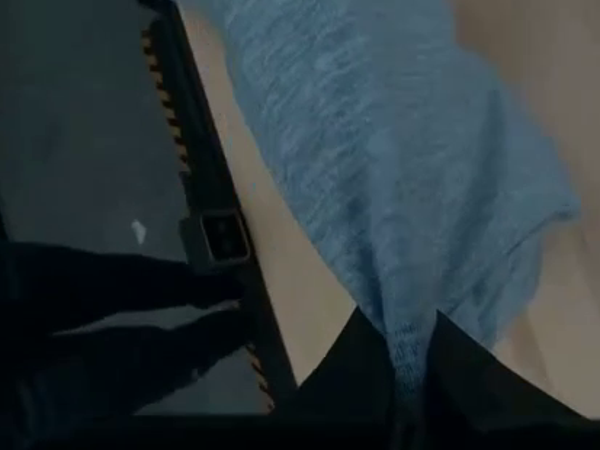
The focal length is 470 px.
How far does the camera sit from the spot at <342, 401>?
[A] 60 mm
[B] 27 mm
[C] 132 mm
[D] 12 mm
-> A
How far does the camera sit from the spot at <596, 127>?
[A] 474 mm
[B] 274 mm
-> B
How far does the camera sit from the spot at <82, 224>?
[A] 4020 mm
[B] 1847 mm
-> B
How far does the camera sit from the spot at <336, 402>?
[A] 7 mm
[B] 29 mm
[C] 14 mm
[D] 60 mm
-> D
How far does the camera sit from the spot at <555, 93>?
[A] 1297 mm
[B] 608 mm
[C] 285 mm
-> C
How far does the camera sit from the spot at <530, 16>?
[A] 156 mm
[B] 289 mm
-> B
